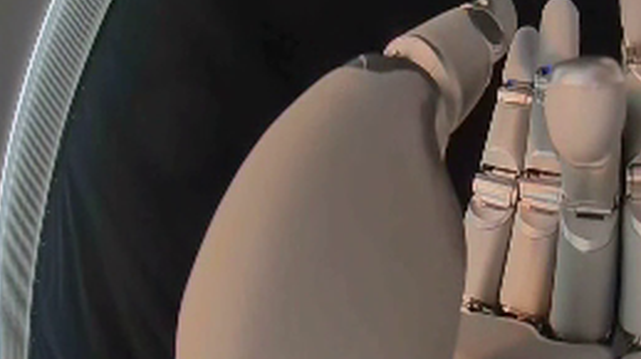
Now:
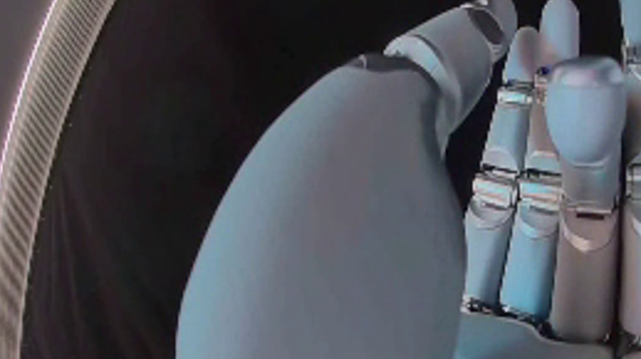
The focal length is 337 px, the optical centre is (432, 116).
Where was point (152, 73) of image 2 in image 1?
[155, 60]
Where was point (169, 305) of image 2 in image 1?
[177, 290]
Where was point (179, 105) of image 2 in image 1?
[183, 91]
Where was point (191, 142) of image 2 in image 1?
[197, 127]
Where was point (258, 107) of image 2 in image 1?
[263, 89]
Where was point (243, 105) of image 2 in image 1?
[248, 88]
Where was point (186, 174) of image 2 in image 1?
[192, 159]
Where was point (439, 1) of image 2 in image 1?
out of view
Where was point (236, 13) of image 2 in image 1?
out of view
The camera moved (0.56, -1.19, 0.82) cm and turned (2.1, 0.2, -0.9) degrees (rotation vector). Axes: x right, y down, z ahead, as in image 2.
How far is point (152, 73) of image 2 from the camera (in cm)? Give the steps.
In image 1: (155, 60)
Lens distortion: too large to triangulate
Depth by eye ≈ 74.5 cm
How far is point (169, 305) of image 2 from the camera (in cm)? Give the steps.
In image 1: (177, 290)
Lens distortion: too large to triangulate
Depth by eye ≈ 58.9 cm
